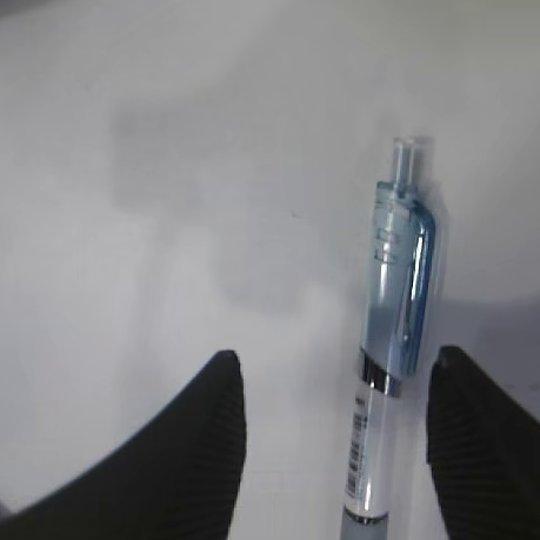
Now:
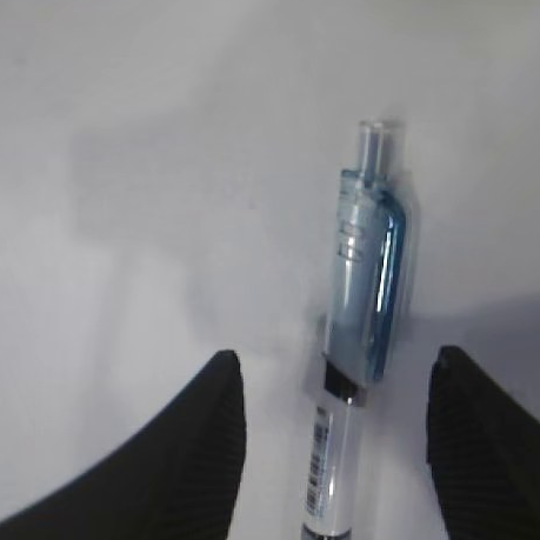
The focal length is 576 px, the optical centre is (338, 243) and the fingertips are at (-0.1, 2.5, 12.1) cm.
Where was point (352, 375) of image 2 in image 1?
[388, 369]
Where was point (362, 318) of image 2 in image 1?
[397, 316]
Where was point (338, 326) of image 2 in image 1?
[374, 323]
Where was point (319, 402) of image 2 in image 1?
[357, 393]
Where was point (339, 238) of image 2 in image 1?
[375, 243]
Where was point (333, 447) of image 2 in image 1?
[371, 435]
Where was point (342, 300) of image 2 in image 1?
[378, 299]
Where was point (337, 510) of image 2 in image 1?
[375, 493]
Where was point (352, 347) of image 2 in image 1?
[388, 343]
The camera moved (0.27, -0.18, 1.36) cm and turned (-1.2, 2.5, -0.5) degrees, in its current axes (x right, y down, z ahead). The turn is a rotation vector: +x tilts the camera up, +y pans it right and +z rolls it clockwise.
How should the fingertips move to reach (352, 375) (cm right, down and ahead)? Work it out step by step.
In image 1: (388, 369)
Lens distortion: small
Without the rotation = (388, 369) rotated by (1.2, -2.5, 0.5) degrees = (362, 356)
Parallax in y = 356 - 375 = -19 px
Pixels from centre = 356 - 243 = 113 px
Depth = (focal length * move down - pixels from centre * move ahead) / parallax = (576 * (-0.18) - 113 * 1.36) / (-19) = (-103.68 - 153.68) / (-19) = -257.36 / (-19) = 13.5 cm
Right of the camera = (x - centre x) * depth / focal length = (352 - 338) * 13.5 / 576 = 0.3 cm
Down from the camera = (y - centre y) * depth / focal length = (375 - 243) * 13.5 / 576 = 3.1 cm
Offset = (right, down, depth) - fingertips = (0.3, 3.1, 13.5) - (-0.1, 2.5, 12.1) = (0.4, 0.6, 1.4) cm
Between the fingers? maybe
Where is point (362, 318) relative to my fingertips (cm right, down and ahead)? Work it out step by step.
In image 1: (397, 316)
Lens distortion: small
Without the rotation = (397, 316) rotated by (1.2, -2.5, 0.5) degrees = (371, 304)
Parallax in y = 304 - 318 = -14 px
Pixels from centre = 304 - 243 = 61 px
Depth = (focal length * move down - pixels from centre * move ahead) / parallax = (576 * (-0.18) - 61 * 1.36) / (-14) = (-103.68 - 82.96) / (-14) = -186.64 / (-14) = 13.3 cm
Right of the camera = (x - centre x) * depth / focal length = (362 - 338) * 13.3 / 576 = 0.6 cm
Down from the camera = (y - centre y) * depth / focal length = (318 - 243) * 13.3 / 576 = 1.7 cm
Offset = (right, down, depth) - fingertips = (0.6, 1.7, 13.3) - (-0.1, 2.5, 12.1) = (0.7, -0.8, 1.2) cm
Between the fingers? maybe
